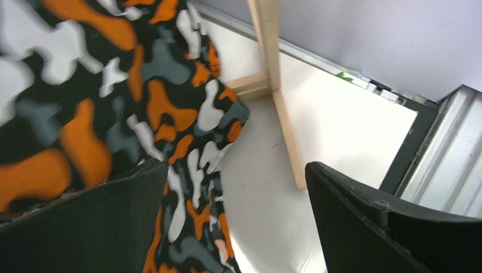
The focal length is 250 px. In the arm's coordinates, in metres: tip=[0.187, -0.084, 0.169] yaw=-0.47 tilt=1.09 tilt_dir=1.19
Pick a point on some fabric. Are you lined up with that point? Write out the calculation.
Fabric: at (116, 100)
Spot straight below the gripper: (259, 177)
Error right in the image ≈ -0.068 m
Error up in the image ≈ 0.037 m
Image right, in the arm's axes = (cos(yaw), sin(yaw)) = (cos(-0.47), sin(-0.47)) = (0.892, -0.453)
Image up, in the arm's axes = (-sin(yaw), cos(yaw)) = (0.453, 0.892)
Move = error right · image right + error up · image up = -0.068 · (0.892, -0.453) + 0.037 · (0.453, 0.892) = (-0.044, 0.064) m
Goal = tip + move = (0.187, -0.084) + (-0.044, 0.064) = (0.143, -0.020) m
Distance to move = √((-0.044)² + 0.064²) = 0.078 m
Lined up (within 0.02 m)? 0.078 ≥ 0.02, so no
